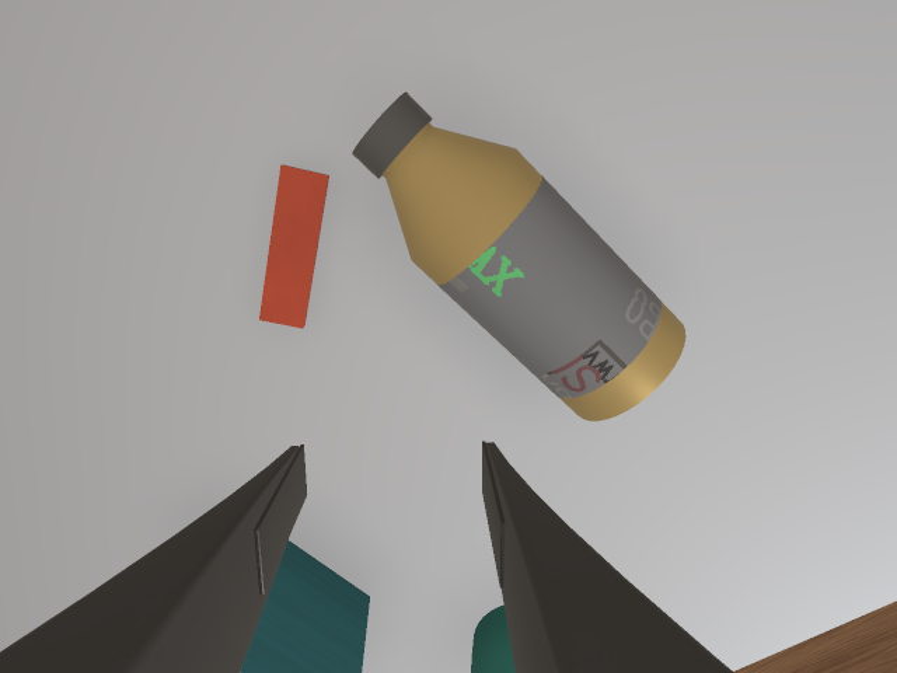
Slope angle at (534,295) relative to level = 10°
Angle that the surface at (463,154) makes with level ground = 46°
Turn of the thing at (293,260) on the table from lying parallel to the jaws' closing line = 77°
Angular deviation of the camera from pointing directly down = 16°
